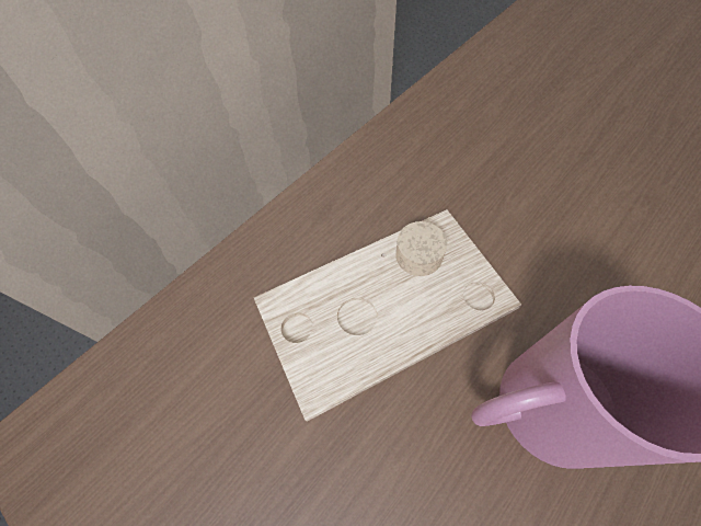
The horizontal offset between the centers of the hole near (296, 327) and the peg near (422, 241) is 0.12 metres.
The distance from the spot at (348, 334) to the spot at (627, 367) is 0.19 metres.
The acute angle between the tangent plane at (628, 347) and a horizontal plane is 90 degrees.
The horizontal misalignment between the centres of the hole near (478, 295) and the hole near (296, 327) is 0.15 metres.
